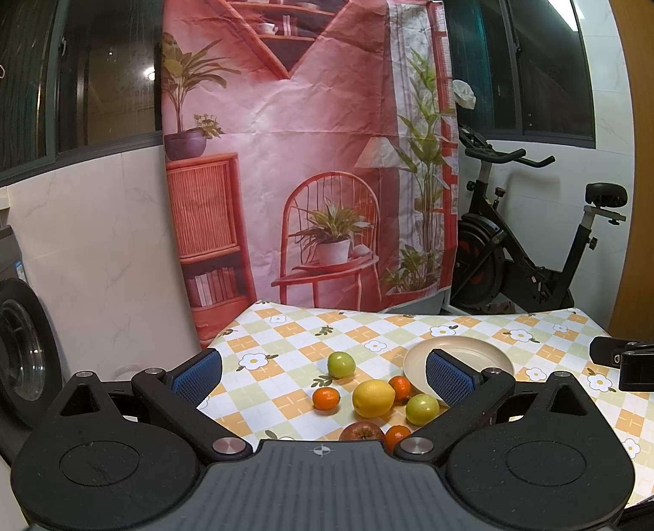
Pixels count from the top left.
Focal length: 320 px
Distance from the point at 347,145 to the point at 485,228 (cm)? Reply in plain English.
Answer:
Taking depth into account, the point at 485,228 and the point at 347,145 are 82.2 cm apart.
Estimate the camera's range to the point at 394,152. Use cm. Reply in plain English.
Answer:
The depth of the point at 394,152 is 119.3 cm.
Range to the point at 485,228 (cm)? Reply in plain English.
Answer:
The point at 485,228 appears at a camera distance of 142.3 cm.
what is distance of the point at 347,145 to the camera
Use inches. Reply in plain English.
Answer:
The distance from the camera to the point at 347,145 is 42.4 in.
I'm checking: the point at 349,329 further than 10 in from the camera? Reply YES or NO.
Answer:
YES
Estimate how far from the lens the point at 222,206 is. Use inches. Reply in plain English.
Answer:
The range from the camera to the point at 222,206 is 35.6 in.
